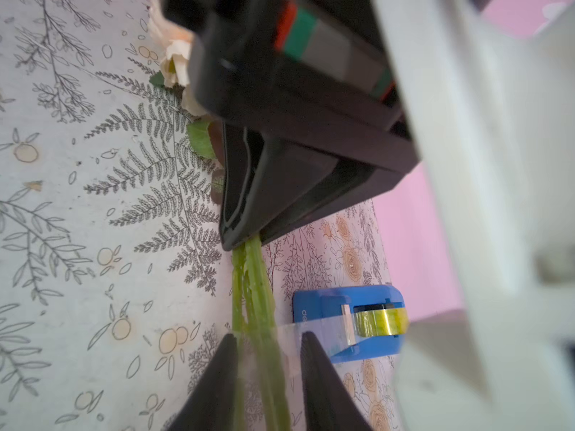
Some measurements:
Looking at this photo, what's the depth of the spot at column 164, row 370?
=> Close to 5 inches.
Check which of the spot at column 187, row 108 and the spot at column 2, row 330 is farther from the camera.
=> The spot at column 187, row 108, by depth.
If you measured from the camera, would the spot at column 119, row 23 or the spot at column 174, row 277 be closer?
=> The spot at column 174, row 277, it seems.
